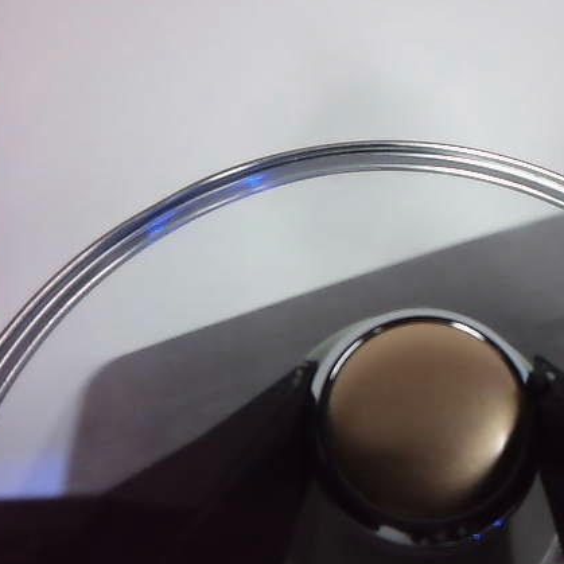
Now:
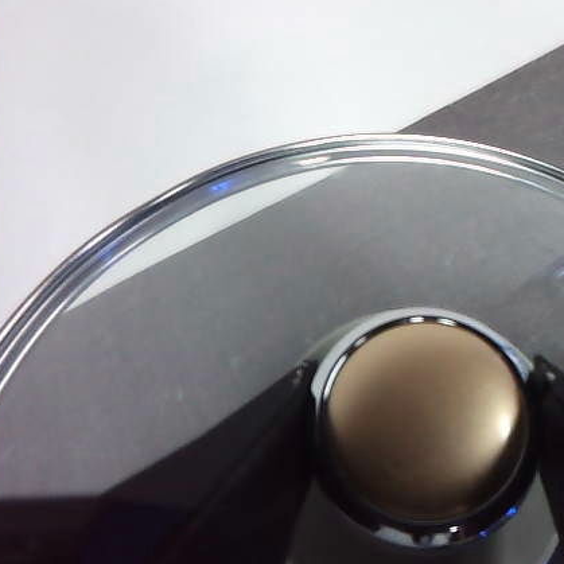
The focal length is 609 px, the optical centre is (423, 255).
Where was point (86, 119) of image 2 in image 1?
hidden
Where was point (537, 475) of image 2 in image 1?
on the gripper
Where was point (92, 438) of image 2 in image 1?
hidden
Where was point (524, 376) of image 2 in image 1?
on the gripper
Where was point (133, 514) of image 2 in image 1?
on the gripper
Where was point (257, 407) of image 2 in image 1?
on the gripper
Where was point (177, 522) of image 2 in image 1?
on the gripper
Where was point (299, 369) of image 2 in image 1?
on the gripper
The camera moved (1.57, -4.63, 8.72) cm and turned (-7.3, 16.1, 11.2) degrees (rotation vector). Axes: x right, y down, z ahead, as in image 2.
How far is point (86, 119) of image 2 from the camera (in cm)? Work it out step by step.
Same point in image 1: hidden, so can't triangulate
Estimated depth: about 63.0 cm
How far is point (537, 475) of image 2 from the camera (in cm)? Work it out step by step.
Same point in image 1: it moves with the camera, so can't triangulate
Estimated depth: about 11.6 cm
